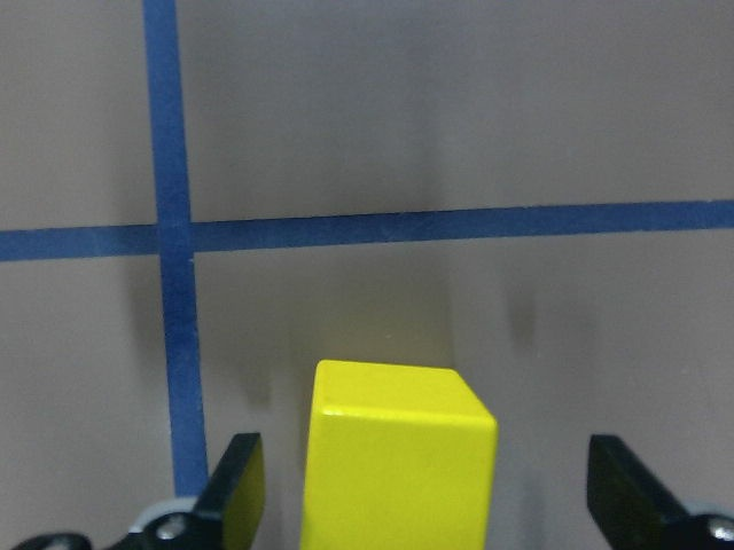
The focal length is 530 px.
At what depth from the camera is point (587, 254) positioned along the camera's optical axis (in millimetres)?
185

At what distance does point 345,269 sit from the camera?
0.179 m

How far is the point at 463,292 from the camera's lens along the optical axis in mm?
183

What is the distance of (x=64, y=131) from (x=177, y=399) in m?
0.094

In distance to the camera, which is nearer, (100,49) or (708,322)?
(100,49)

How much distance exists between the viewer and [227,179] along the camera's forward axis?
17.4 centimetres

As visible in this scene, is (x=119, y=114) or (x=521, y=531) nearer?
(x=119, y=114)

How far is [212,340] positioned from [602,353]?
135 mm

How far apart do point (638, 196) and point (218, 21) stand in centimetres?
15.2

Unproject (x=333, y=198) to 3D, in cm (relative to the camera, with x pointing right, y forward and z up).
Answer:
(-1.2, 17.7, 2.6)

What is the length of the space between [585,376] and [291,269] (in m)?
0.110

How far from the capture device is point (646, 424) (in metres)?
0.191

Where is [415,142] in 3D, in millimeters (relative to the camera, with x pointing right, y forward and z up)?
(15, 178, 45)

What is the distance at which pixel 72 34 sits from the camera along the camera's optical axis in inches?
6.59

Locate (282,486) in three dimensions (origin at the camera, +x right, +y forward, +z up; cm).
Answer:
(-3.0, 18.4, -7.3)

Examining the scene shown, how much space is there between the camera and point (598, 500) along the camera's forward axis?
0.139 metres

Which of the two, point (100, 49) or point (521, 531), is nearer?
point (100, 49)

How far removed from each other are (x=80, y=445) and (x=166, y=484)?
0.031 metres

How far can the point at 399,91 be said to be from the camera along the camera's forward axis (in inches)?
6.94

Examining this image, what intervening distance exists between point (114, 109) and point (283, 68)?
56 mm

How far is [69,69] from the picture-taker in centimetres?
16.8
